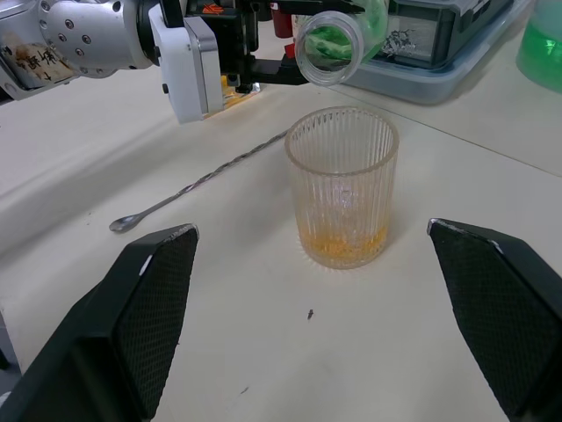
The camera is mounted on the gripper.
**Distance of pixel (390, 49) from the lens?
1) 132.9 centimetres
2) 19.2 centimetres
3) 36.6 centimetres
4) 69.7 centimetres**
3)

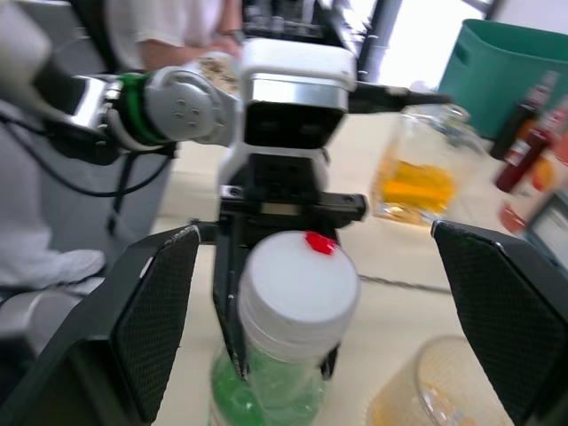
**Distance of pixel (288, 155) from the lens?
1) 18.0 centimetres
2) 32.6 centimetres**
1)

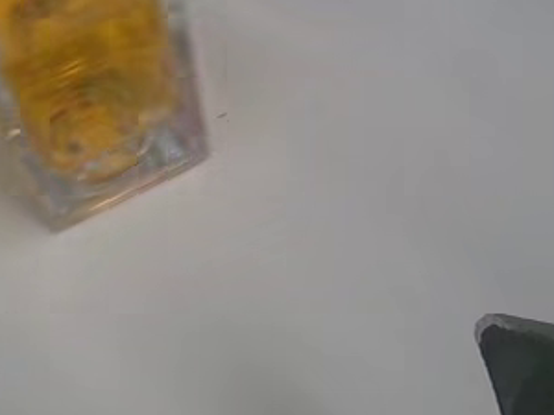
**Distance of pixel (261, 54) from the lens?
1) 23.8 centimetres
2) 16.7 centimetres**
1)

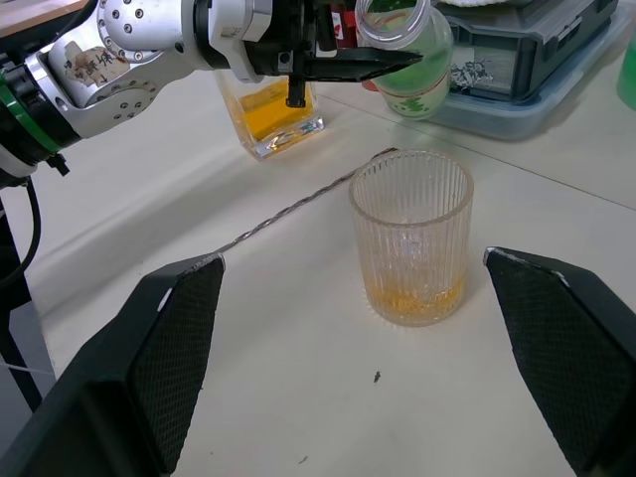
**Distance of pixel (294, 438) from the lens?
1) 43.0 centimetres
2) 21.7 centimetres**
2)

